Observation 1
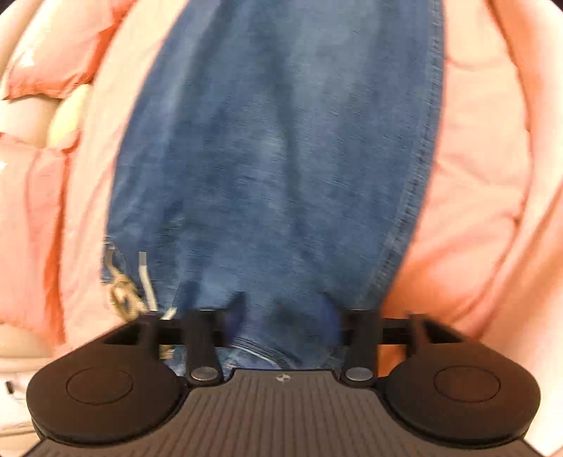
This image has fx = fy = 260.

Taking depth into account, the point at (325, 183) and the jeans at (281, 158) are 45 mm apart.
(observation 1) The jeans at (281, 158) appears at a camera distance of 213 mm.
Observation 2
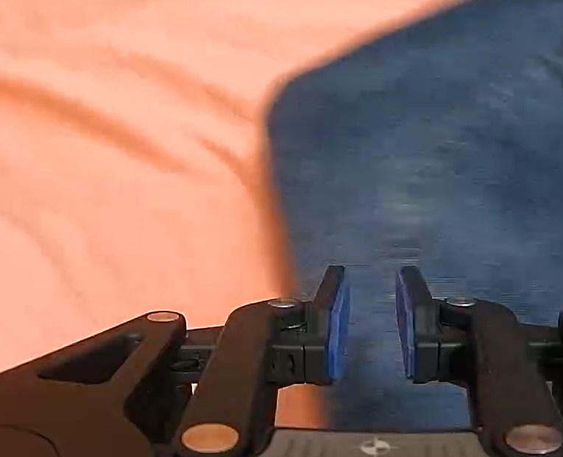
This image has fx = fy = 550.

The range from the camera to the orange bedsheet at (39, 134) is 379 mm.
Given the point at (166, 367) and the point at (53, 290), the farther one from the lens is the point at (53, 290).
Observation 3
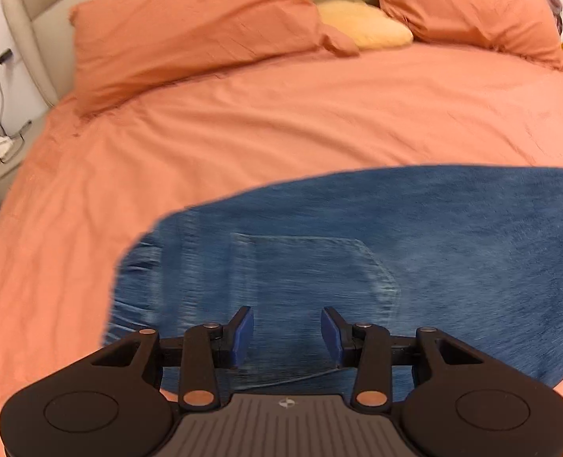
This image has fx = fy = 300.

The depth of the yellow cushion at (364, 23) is 544 mm.
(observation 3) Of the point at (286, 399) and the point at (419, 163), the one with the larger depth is the point at (419, 163).
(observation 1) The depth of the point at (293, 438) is 42 mm.
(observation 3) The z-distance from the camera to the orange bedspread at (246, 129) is 425 mm.
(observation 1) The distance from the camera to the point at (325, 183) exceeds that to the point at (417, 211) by 32 mm.
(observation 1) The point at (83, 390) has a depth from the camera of 42 mm.
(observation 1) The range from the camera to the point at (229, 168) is 238 mm.
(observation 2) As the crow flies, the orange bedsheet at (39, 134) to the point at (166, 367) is 343 mm.
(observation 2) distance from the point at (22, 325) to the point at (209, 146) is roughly 165 mm
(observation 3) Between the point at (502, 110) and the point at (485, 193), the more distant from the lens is the point at (502, 110).
